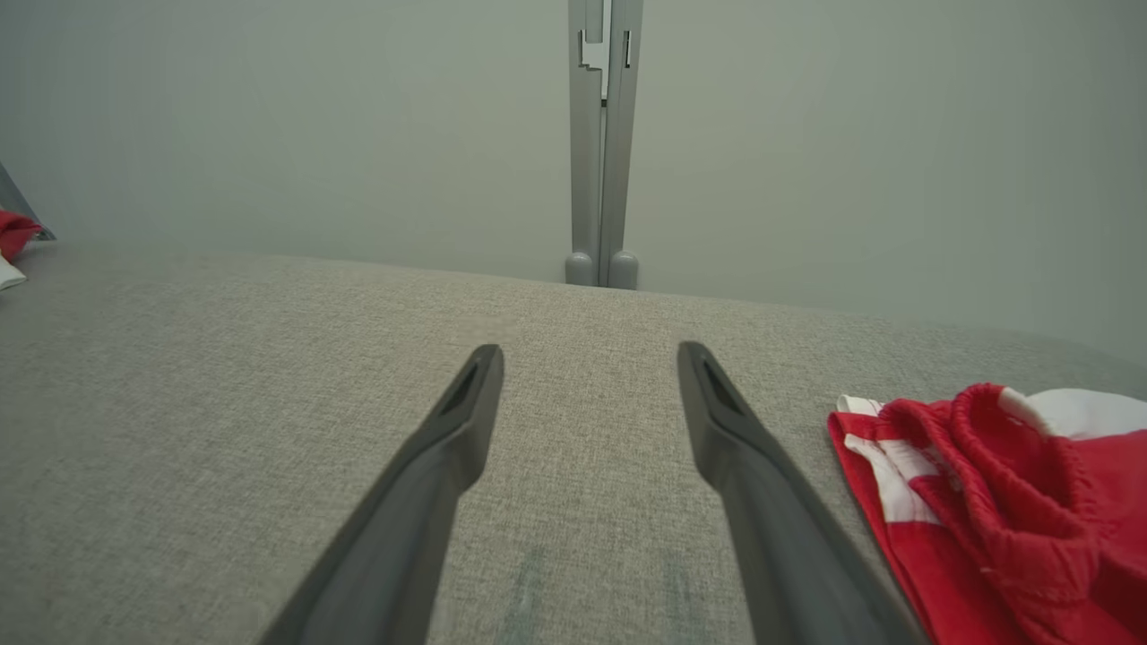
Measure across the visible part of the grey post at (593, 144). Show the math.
Physical size ≈ 7.0 cm
Endpoints: (570, 144), (632, 144)
Size in pixels = 632 − 570 = 62 px
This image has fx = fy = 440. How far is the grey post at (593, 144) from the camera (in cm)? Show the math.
Distance = focal length × physical size ÷ size in pixels = 440 × 7.0 ÷ 62 = 49.7 cm
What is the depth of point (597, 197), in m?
0.54
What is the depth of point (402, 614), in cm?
5.8
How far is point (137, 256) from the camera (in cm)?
33.9
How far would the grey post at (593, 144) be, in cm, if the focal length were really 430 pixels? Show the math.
Distance = focal length × physical size ÷ size in pixels = 430 × 7.0 ÷ 62 = 48.5 cm
